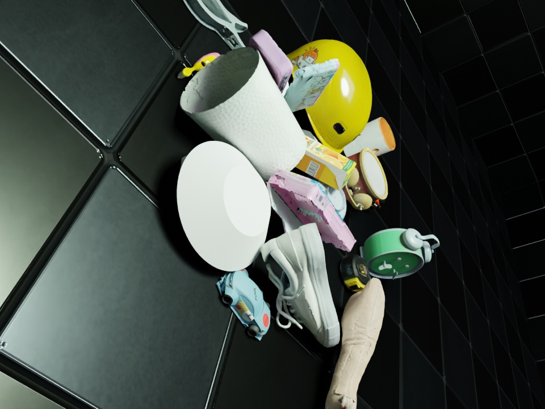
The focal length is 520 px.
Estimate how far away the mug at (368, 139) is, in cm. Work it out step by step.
Edges: (344, 147), (395, 146)
True span ≈ 12.2 cm
Span in pixels = sqrt((395 - 344)^2 + (147 - 146)^2) = 51 px
Distance from the camera = focal length * true span / span in pixels = 520 * 12.2 / 51 = 124.4 cm
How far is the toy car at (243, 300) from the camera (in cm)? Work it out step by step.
Edges: (224, 273), (267, 332)
True span ≈ 9.7 cm
Span in pixels = sqrt((267 - 224)^2 + (332 - 273)^2) = 73 px
Distance from the camera = focal length * true span / span in pixels = 520 * 9.7 / 73 = 69.1 cm
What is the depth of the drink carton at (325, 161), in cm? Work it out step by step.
Edges: (305, 137), (355, 165)
True span ≈ 10.7 cm
Span in pixels = sqrt((355 - 305)^2 + (165 - 137)^2) = 57 px
Distance from the camera = focal length * true span / span in pixels = 520 * 10.7 / 57 = 97.6 cm
